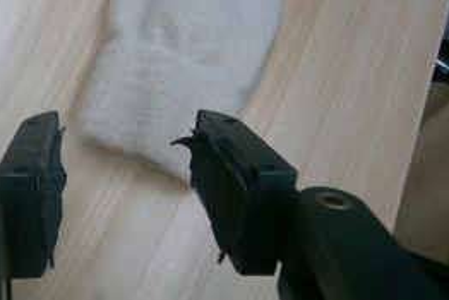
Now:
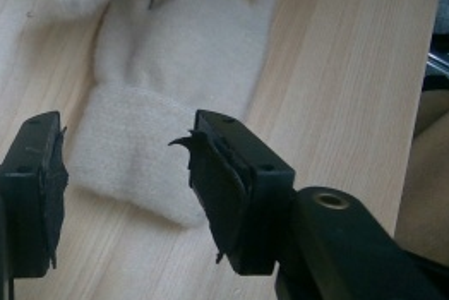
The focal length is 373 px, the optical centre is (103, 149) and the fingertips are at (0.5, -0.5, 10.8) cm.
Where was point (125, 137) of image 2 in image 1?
[137, 90]
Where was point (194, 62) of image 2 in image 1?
[209, 22]
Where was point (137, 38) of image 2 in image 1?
out of view
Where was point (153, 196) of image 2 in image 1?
[162, 148]
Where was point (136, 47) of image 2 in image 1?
[151, 4]
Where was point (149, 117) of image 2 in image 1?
[162, 72]
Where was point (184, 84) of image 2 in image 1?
[198, 43]
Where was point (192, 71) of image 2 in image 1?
[207, 31]
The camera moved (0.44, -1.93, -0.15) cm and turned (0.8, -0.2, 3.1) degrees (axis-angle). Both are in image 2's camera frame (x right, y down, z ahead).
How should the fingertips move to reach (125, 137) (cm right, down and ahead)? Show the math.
In image 1: (137, 90)
Lens distortion: small
Corrected for the turn = (137, 90) rotated by (-0.8, 0.2, -3.1) degrees = (135, 94)
Shift in y = 94 - 137 = -43 px
Pixels from centre = 94 - 149 = -55 px
Depth = (focal length * move down - pixels from centre * move ahead) / shift = (373 * (-1.93) - (-55) * (-0.15)) / (-43) = (-719.89 - 8.25) / (-43) = -728.14 / (-43) = 16.9 cm
Right of the camera = (x - centre x) * depth / focal length = (125 - 103) * 16.9 / 373 = 1.0 cm
Down from the camera = (y - centre y) * depth / focal length = (137 - 149) * 16.9 / 373 = -0.5 cm
Offset = (right, down, depth) - fingertips = (1.0, -0.5, 16.9) - (0.5, -0.5, 10.8) = (0.5, 0.0, 6.1) cm
Is that point where the fingertips would close? no
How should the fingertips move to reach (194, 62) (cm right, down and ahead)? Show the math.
In image 1: (209, 22)
Lens distortion: small
Corrected for the turn = (209, 22) rotated by (-0.8, 0.2, -3.1) degrees = (203, 22)
Shift in y = 22 - 62 = -40 px
Pixels from centre = 22 - 149 = -127 px
Depth = (focal length * move down - pixels from centre * move ahead) / shift = (373 * (-1.93) - (-127) * (-0.15)) / (-40) = (-719.89 - 19.05) / (-40) = -738.94 / (-40) = 18.5 cm
Right of the camera = (x - centre x) * depth / focal length = (194 - 103) * 18.5 / 373 = 4.5 cm
Down from the camera = (y - centre y) * depth / focal length = (62 - 149) * 18.5 / 373 = -4.3 cm
Offset = (right, down, depth) - fingertips = (4.5, -4.3, 18.5) - (0.5, -0.5, 10.8) = (4.0, -3.8, 7.7) cm
Is that point where the fingertips would close? no
